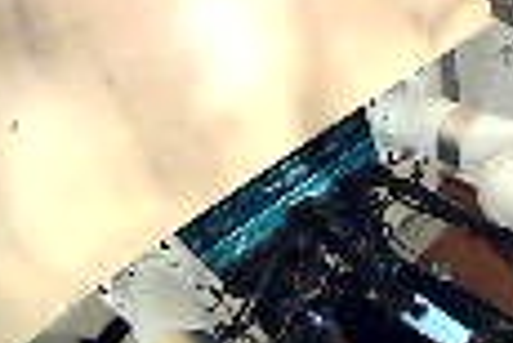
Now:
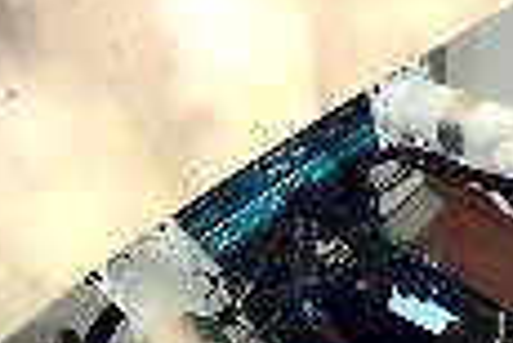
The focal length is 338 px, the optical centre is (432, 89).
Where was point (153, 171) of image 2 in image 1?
[158, 189]
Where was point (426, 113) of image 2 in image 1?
[425, 126]
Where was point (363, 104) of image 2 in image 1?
[363, 118]
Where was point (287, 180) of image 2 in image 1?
[287, 197]
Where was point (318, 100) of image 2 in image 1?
[320, 119]
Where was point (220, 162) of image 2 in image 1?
[222, 181]
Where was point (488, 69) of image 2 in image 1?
[489, 77]
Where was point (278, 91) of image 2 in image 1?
[280, 110]
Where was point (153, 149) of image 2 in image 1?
[157, 166]
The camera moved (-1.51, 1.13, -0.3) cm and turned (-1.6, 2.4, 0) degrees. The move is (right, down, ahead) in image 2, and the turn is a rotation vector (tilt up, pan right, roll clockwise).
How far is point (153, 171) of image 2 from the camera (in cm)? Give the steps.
Same point in image 1: (158, 189)
Lens distortion: too large to triangulate
Depth ≈ 26.0 cm
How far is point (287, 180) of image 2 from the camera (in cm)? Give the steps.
Same point in image 1: (287, 197)
Lens distortion: too large to triangulate
Depth ≈ 45.2 cm
